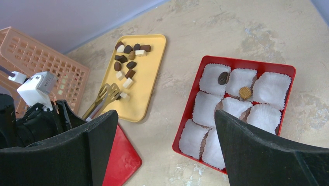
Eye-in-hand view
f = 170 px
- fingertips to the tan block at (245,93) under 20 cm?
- no
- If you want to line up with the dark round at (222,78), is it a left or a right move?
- Right.
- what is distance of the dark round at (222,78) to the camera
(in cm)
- That's 42.8 cm.
